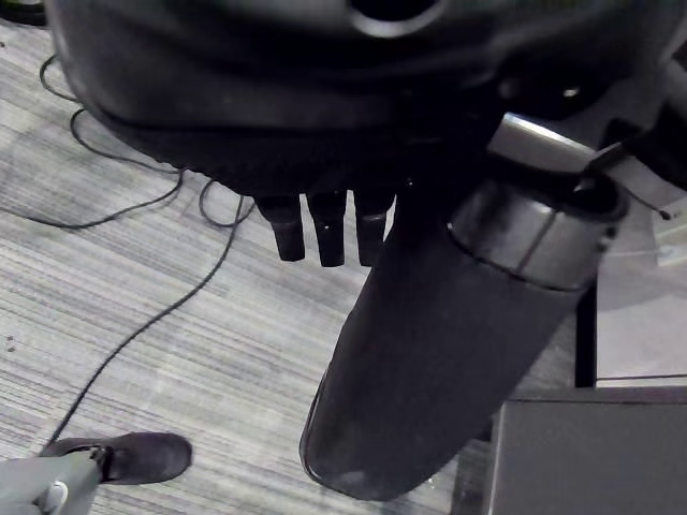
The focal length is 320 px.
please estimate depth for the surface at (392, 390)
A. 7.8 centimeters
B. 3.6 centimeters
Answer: A
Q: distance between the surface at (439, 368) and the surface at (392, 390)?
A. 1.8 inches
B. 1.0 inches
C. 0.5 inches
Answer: C
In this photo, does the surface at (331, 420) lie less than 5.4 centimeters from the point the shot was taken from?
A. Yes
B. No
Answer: B
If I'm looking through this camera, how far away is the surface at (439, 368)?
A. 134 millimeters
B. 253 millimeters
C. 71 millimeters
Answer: C
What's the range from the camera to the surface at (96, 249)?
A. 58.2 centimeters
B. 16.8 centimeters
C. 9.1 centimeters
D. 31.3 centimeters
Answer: A
